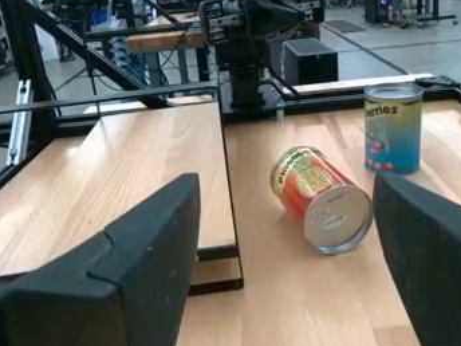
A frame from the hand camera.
Robot, how far forward along the tool axis is the corn can at pixel column 393, row 99 from your fingertips? No need to be exact. Reply in plain English.
Answer: About 370 millimetres along the axis.
left or right of the jaws: the corn can at pixel column 393, row 99
Reply in plain English.
Answer: Right.
